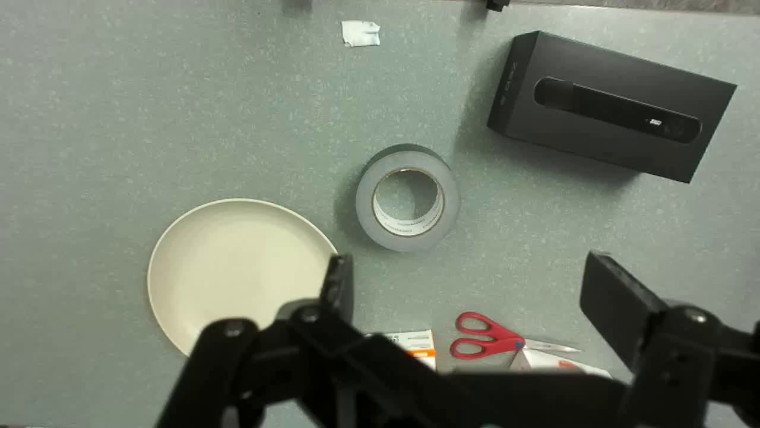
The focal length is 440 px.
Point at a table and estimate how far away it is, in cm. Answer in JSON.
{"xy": [106, 107], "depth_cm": 50.0}
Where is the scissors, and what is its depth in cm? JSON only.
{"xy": [493, 341], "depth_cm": 59.5}
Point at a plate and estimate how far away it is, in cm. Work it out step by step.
Pixel: (237, 267)
Endpoints: (152, 312), (308, 221)
Size in pixels = sqrt((308 - 152)^2 + (312 - 221)^2) = 181 px
Actual size ≈ 23.5 cm
Depth = focal length * actual size / size in pixels = 440 * 23.5 / 181 = 57.1 cm
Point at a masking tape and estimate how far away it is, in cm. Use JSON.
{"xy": [407, 241], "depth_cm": 49.7}
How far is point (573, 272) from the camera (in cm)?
56.0
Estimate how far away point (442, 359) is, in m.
0.61
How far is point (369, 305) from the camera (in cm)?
58.0
